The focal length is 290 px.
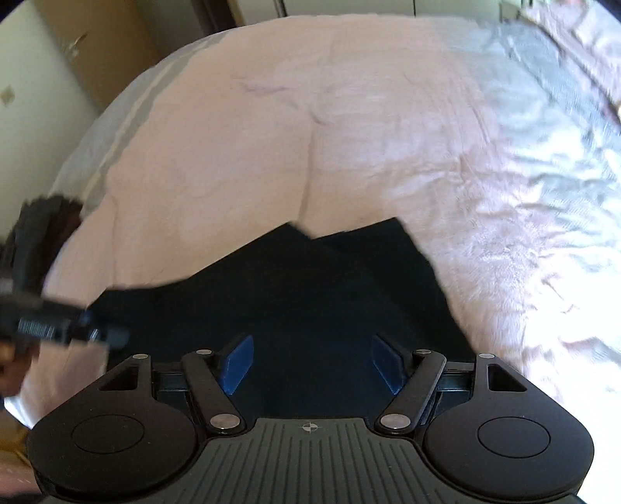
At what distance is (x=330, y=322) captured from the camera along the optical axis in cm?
25.2

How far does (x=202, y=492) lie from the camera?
0.036 meters

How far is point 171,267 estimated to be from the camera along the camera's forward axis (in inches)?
14.10

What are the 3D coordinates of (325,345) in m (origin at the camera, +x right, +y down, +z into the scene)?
(0.009, 0.064, 0.244)

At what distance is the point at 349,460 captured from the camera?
0.047m

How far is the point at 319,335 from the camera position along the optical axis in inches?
9.77

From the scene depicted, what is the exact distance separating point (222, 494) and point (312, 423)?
27mm

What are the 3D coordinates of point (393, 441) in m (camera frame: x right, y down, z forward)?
(0.016, 0.036, 0.051)

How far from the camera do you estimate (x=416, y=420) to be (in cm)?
5.9

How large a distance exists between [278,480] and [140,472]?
26 millimetres

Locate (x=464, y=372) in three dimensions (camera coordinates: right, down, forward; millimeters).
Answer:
(48, 33, 81)

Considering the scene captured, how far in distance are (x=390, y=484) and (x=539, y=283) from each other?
1.057ft

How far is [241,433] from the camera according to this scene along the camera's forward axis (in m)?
0.056

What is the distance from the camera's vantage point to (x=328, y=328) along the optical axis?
250 millimetres

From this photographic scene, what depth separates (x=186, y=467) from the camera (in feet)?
0.139

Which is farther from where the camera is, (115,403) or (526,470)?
(115,403)

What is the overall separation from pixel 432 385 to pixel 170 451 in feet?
0.227
